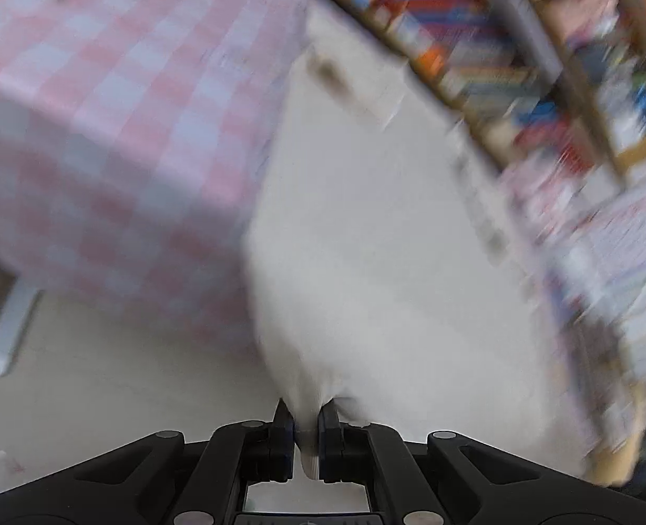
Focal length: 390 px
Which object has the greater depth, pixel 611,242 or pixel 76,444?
pixel 611,242

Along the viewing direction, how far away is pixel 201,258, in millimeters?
roughly 214 mm

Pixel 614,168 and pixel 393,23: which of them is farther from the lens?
pixel 614,168

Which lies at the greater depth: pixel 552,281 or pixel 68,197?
pixel 552,281

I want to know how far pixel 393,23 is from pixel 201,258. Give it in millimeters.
roughly 648 mm

